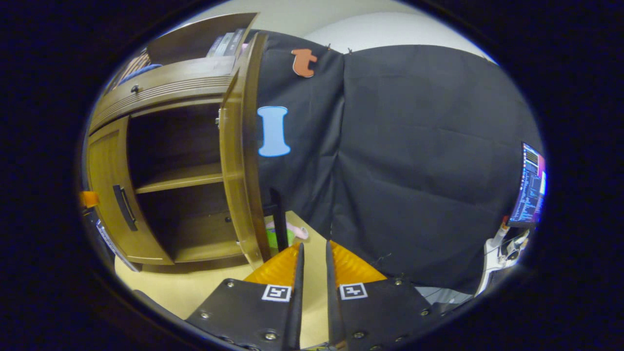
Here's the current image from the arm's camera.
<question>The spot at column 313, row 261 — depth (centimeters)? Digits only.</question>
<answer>48.4</answer>
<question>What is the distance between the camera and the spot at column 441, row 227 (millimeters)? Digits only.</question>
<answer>518</answer>
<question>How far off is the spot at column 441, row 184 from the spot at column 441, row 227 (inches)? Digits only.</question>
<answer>9.6</answer>
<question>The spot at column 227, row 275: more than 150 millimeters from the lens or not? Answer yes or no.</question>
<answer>Yes</answer>
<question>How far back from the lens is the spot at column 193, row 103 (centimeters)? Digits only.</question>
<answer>22.9</answer>
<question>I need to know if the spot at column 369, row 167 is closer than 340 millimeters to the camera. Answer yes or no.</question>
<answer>No</answer>
